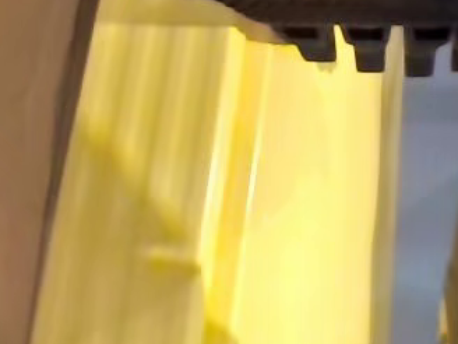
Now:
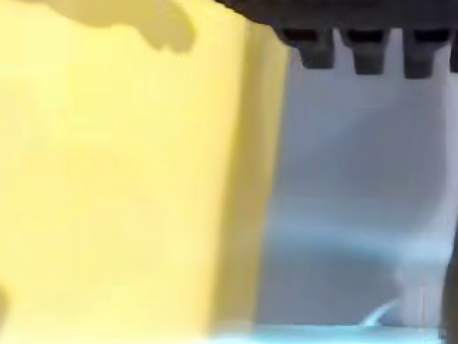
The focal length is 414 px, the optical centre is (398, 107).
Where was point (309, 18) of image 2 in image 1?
on the gripper
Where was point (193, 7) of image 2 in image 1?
[366, 109]
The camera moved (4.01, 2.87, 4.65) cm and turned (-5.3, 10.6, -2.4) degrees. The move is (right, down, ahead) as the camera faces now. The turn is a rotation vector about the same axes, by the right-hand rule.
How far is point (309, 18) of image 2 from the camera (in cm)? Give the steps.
In image 1: it moves with the camera, so can't triangulate
Depth: about 7.1 cm
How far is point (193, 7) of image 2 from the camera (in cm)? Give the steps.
In image 1: (366, 109)
Lens distortion: small
Without the rotation = (366, 109) rotated by (5.3, -10.6, 2.4) degrees = (287, 67)
Parallax in x = 287 - 193 = 94 px
Pixels from centre = 287 - 398 = -111 px
Depth = (focal length * move right - pixels from centre * move ahead) / parallax = (414 * 4.01 - (-111) * 4.65) / 94 = (1660.14 - (-516.15)) / 94 = 2176.29 / 94 = 23.2 cm
